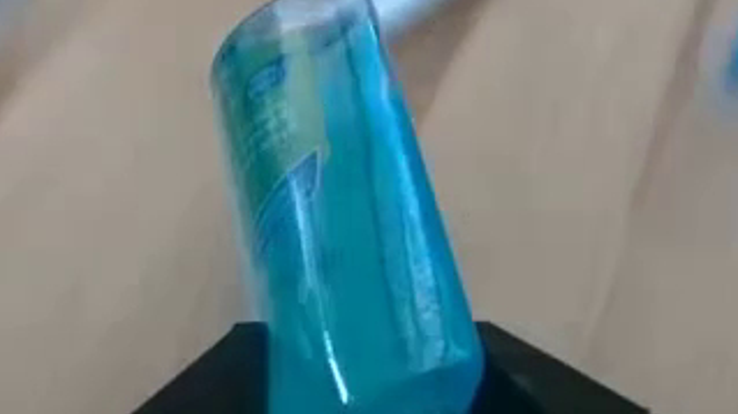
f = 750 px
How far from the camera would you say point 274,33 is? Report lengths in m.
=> 0.116 meters.
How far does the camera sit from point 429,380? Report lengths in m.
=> 0.091 meters.
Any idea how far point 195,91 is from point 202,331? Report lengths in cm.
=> 6.3 centimeters.
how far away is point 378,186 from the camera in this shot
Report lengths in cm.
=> 10.4 centimeters.
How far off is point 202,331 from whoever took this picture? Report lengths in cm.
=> 14.4 centimeters.
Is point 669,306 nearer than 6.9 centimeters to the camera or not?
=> No.
